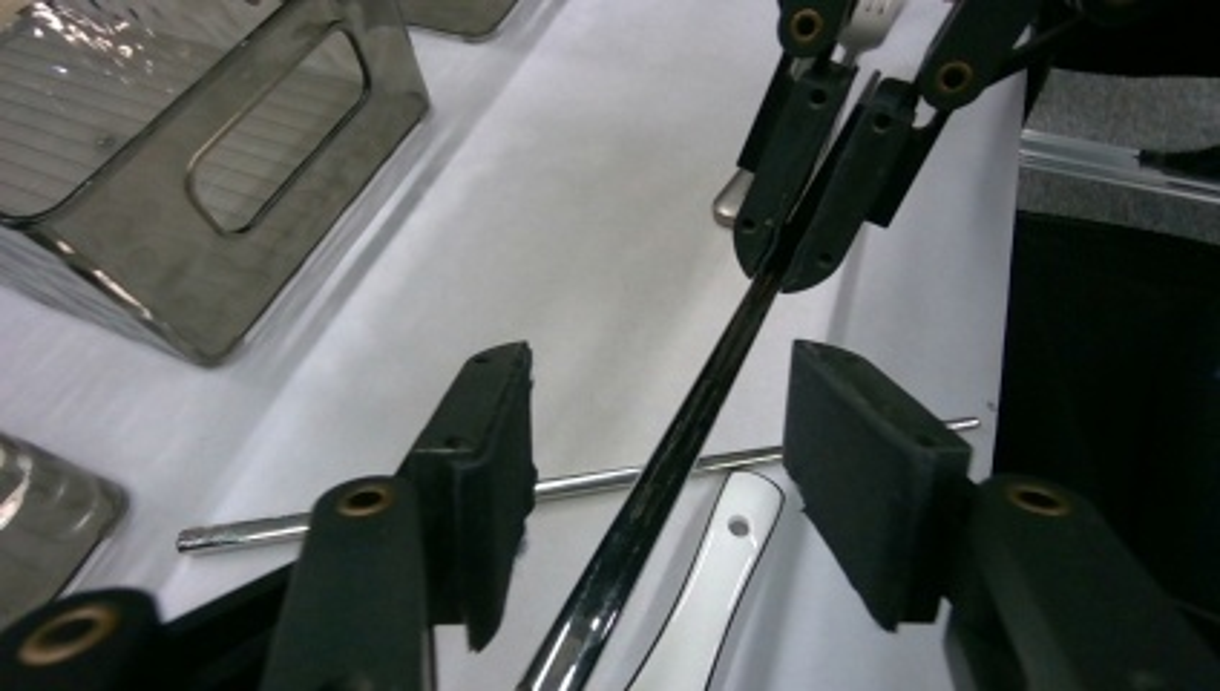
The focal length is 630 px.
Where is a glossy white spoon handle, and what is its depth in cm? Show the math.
Location: (720, 574)
Opposite edges: (686, 579), (738, 603)
Span in the image = √((738 - 686)² + (603 - 579)²) = 57 px
Actual span ≈ 1.4 cm
Depth = focal length × actual span / span in the image = 630 × 1.4 / 57 = 15.5 cm
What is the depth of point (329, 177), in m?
0.234
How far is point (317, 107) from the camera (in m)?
0.282
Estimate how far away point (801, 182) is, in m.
0.118
